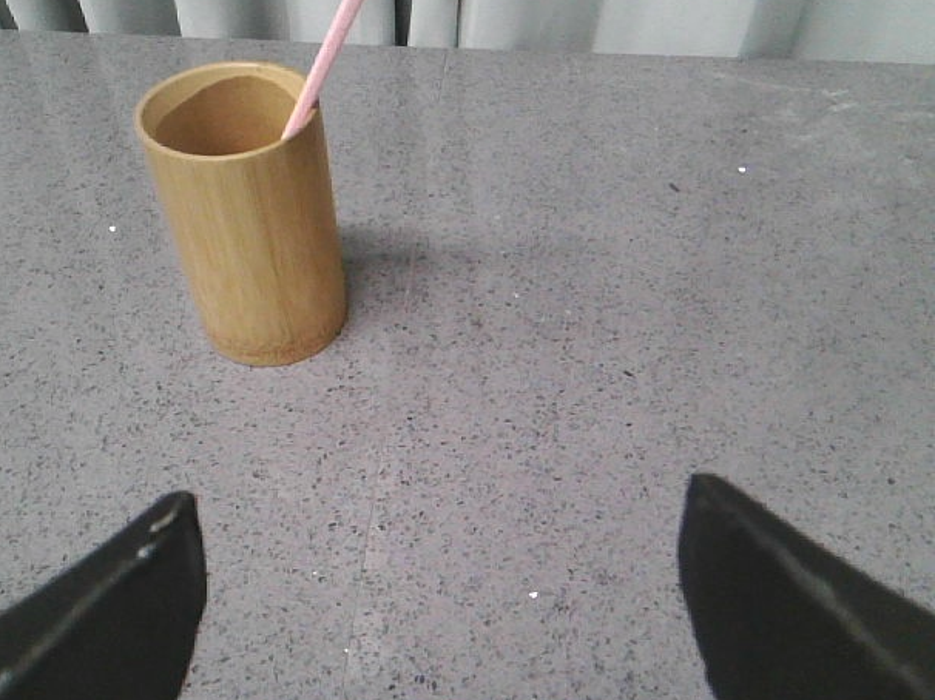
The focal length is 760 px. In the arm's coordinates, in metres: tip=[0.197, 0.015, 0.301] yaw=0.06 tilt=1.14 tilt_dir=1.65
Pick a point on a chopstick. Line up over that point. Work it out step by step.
Chopstick: pixel (327, 54)
Where the gripper would land: below the picture
Offset right in the picture ≈ -0.047 m
Offset up in the picture ≈ 0.235 m
Picture right, in the arm's axes = (cos(yaw), sin(yaw)) = (cos(0.06), sin(0.06)) = (0.998, 0.060)
Picture up, in the arm's axes = (-sin(yaw), cos(yaw)) = (-0.060, 0.998)
Move = offset right × picture right + offset up × picture up = -0.047 × (0.998, 0.060) + 0.235 × (-0.060, 0.998) = (-0.061, 0.232) m
Target = tip + move = (0.197, 0.015) + (-0.061, 0.232) = (0.136, 0.247) m
Length of the move = √((-0.061)² + 0.232²) = 0.240 m
Lined up before the move (within 0.02 m)? 0.240 ≥ 0.02, so no
